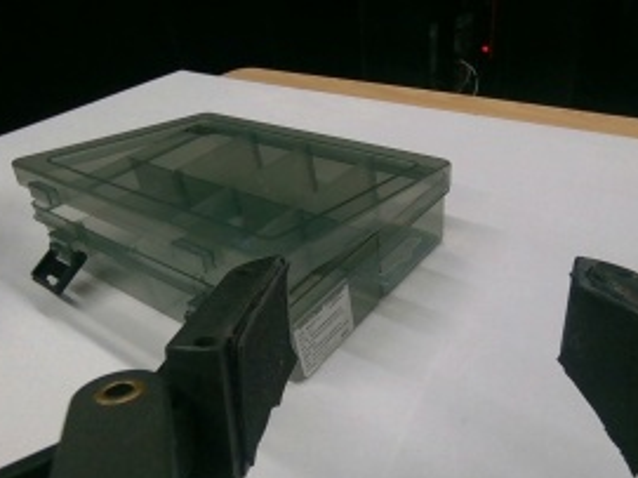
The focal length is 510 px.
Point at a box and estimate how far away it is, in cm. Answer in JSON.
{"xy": [191, 194], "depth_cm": 29.8}
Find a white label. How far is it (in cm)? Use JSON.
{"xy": [323, 330], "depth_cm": 21.7}
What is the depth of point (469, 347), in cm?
22.8
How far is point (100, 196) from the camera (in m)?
0.24
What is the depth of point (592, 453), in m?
0.18
